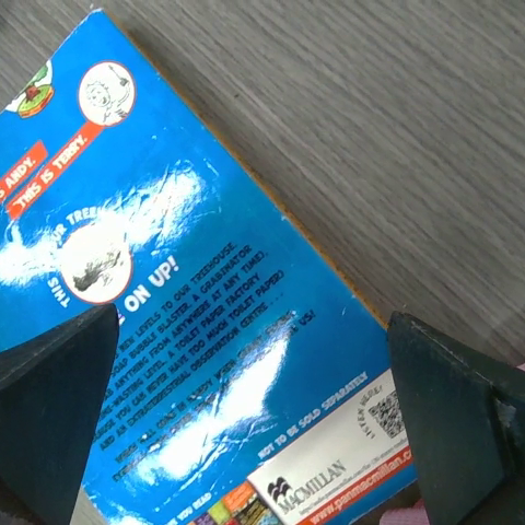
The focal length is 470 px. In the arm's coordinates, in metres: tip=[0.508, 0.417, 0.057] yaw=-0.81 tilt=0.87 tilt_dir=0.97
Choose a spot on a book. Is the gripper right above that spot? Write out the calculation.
Book: at (96, 207)
Where the gripper would land: (259, 311)
Gap right in the image ≈ -0.062 m
Gap up in the image ≈ 0.037 m
Image right, in the arm's axes = (cos(yaw), sin(yaw)) = (cos(-0.81), sin(-0.81)) = (0.689, -0.724)
Image up, in the arm's axes = (-sin(yaw), cos(yaw)) = (0.724, 0.689)
Move = gap right * image right + gap up * image up = -0.062 * (0.689, -0.724) + 0.037 * (0.724, 0.689) = (-0.016, 0.070) m
New position = tip + move = (0.508, 0.417) + (-0.016, 0.070) = (0.492, 0.487) m
Distance to move = sqrt((-0.016)^2 + 0.070^2) = 0.072 m
Lined up (within 0.02 m)? 0.072 >= 0.02, so no
